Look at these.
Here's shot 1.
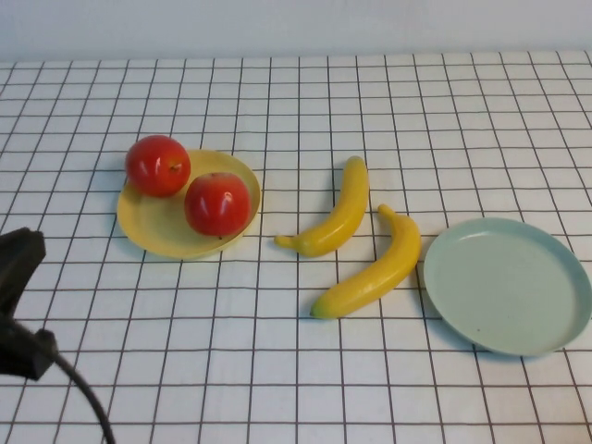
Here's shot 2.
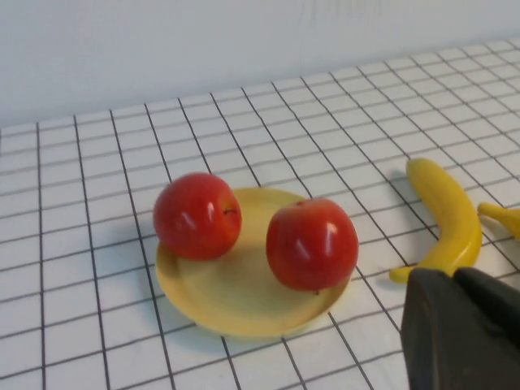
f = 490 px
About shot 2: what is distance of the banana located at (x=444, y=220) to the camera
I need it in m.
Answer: 0.466 m.
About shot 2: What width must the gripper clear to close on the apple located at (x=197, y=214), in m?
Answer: 0.080 m.
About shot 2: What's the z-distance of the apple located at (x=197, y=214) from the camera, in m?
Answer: 0.424 m.
